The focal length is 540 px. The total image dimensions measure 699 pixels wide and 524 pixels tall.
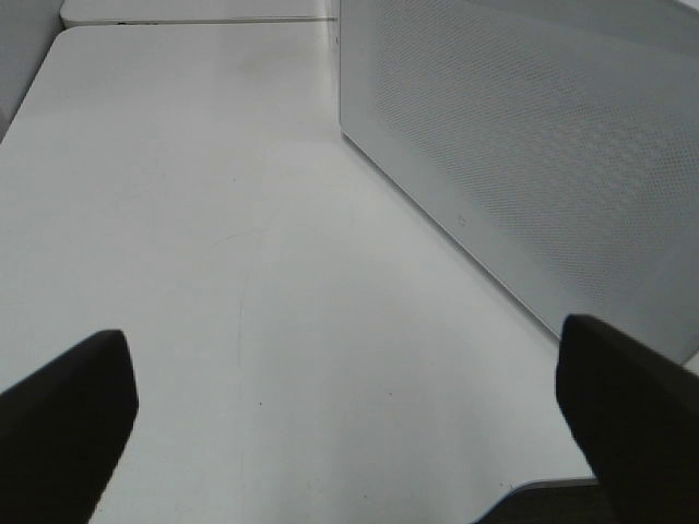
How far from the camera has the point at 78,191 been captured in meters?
0.509

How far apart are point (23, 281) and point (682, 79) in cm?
47.2

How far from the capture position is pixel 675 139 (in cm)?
26.1

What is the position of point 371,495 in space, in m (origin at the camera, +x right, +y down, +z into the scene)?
(0.015, 0.162, 0.341)

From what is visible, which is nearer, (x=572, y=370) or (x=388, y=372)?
(x=572, y=370)

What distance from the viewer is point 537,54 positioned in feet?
1.006

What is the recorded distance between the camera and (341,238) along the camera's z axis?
0.473 m

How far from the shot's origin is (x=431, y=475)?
1.146 feet

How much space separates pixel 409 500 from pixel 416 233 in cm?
21.9

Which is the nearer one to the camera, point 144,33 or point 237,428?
point 237,428

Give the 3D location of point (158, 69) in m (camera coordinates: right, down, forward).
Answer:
(-0.221, -0.198, 0.635)

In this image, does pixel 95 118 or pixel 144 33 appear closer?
pixel 95 118

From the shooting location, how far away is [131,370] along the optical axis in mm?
123

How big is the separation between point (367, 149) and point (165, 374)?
0.893 ft

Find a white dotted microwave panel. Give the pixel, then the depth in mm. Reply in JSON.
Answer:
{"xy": [524, 142], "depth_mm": 345}

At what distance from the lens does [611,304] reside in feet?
1.123

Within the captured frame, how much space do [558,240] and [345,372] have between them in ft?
0.572

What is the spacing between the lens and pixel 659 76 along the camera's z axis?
255mm
